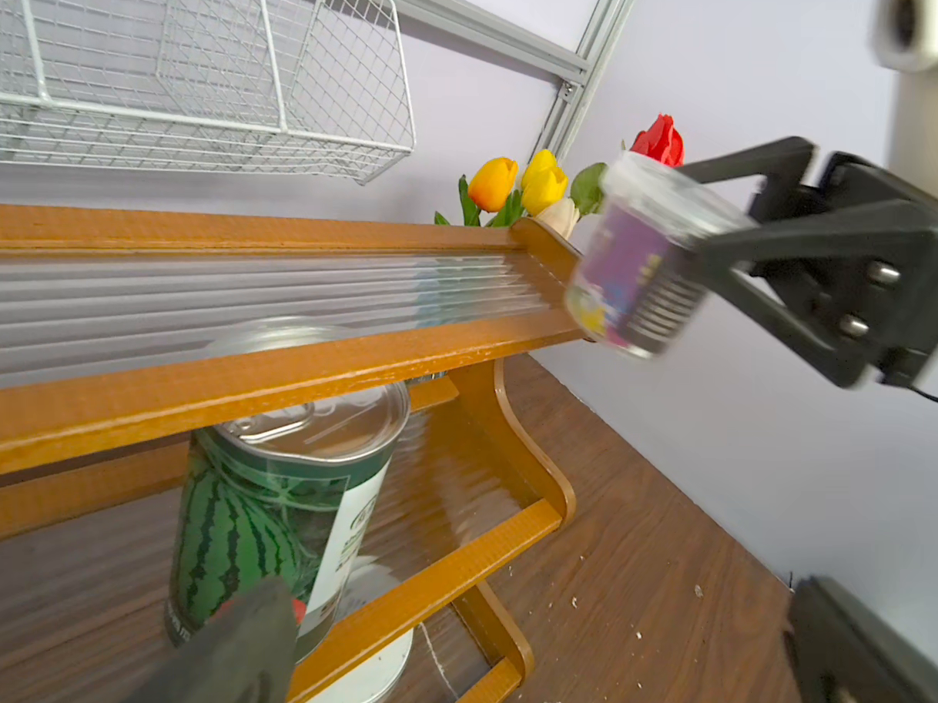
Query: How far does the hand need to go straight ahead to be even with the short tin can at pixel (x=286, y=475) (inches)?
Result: 2.7 inches
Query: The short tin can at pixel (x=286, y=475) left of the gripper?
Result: Yes
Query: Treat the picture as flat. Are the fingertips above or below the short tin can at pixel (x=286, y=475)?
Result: Below
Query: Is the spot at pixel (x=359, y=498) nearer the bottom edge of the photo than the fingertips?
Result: No
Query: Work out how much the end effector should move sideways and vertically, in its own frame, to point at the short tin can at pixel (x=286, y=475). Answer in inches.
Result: 3.2 inches left, 1.4 inches down
